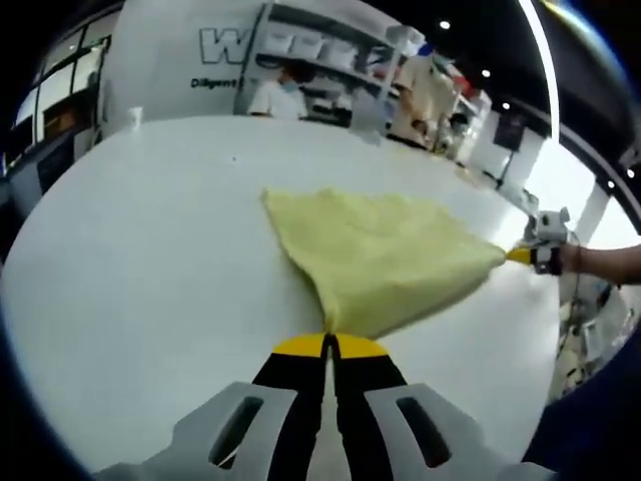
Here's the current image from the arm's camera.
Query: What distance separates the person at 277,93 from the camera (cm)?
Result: 127.9 centimeters.
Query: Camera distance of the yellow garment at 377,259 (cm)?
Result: 21.5 centimeters.
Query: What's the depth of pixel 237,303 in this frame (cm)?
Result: 14.8 centimeters.
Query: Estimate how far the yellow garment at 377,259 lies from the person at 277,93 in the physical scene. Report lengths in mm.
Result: 1584 millimeters.
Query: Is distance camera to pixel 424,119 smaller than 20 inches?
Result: Nope.
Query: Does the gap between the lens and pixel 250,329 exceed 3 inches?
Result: Yep.
